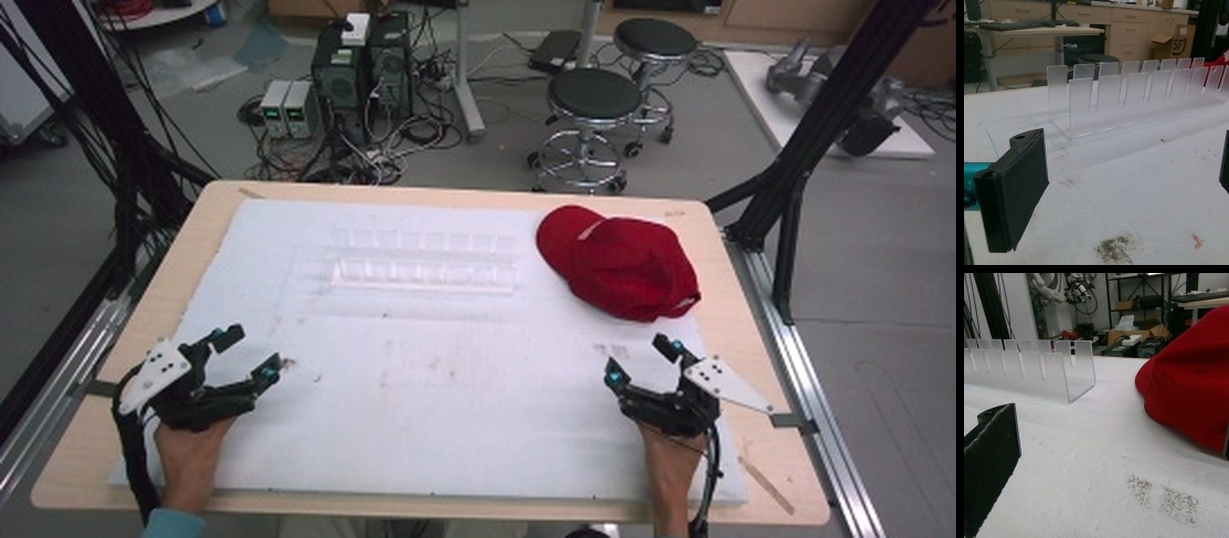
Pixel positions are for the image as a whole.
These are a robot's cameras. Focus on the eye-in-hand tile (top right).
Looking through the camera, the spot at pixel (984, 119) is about 312 millimeters away.
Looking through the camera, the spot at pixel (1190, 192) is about 199 millimeters away.
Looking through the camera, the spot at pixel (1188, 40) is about 2964 millimeters away.
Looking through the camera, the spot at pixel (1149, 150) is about 257 millimeters away.
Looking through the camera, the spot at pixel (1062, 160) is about 236 millimeters away.
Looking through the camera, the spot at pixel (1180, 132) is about 298 millimeters away.
